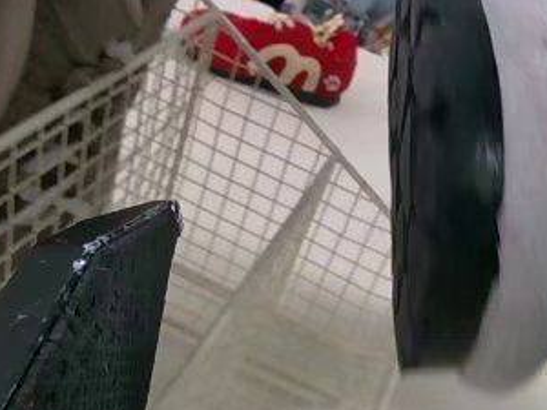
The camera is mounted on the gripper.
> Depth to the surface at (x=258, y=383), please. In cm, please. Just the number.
40.1
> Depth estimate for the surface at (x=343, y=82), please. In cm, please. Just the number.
65.7
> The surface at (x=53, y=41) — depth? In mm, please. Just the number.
232
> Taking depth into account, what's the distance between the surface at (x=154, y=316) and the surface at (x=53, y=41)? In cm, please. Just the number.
16.1
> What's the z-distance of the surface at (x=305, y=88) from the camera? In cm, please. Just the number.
64.2
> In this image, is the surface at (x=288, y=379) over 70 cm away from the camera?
No.
